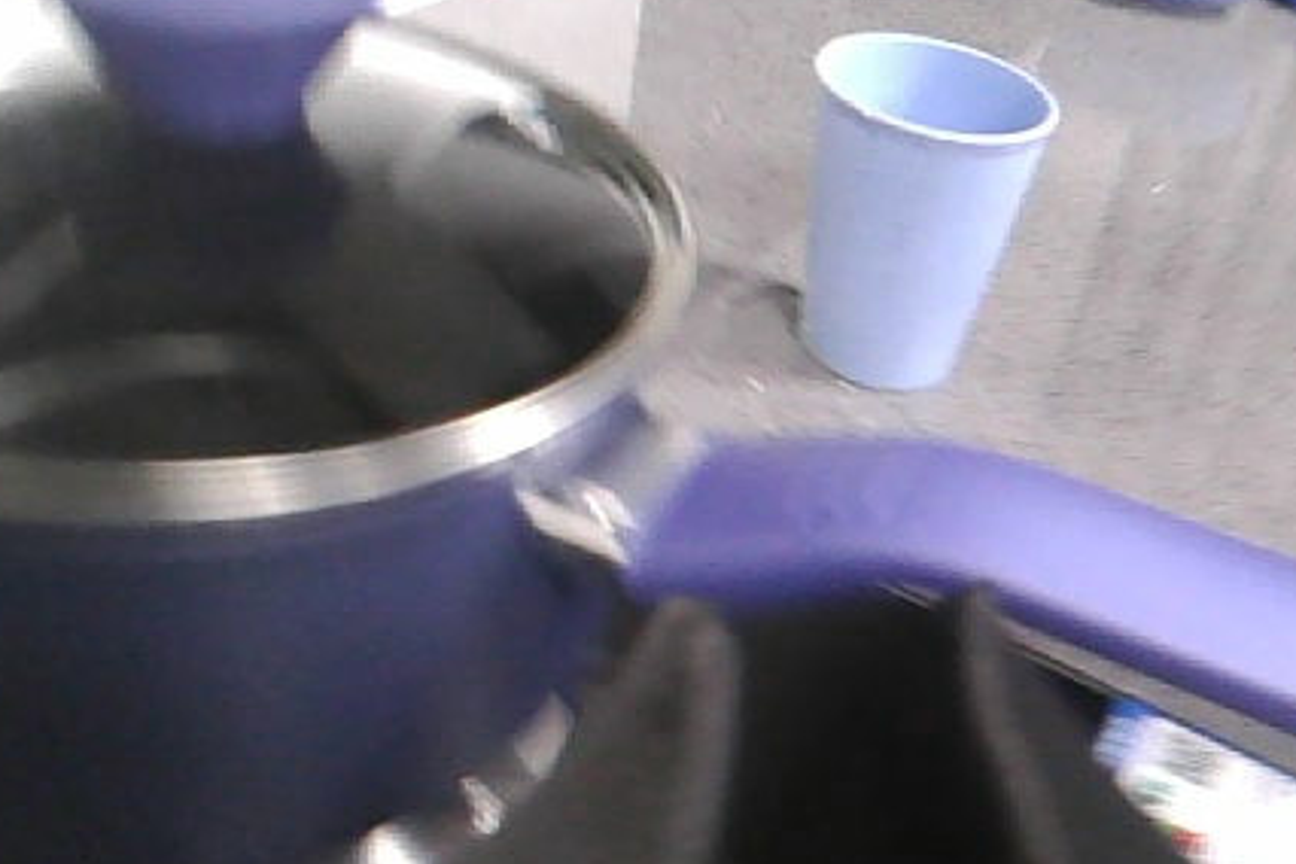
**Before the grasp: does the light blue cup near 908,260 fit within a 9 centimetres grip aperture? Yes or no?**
yes

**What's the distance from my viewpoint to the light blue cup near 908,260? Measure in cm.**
The light blue cup near 908,260 sits about 49.1 centimetres away.

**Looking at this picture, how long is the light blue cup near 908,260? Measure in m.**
0.123 metres end to end.

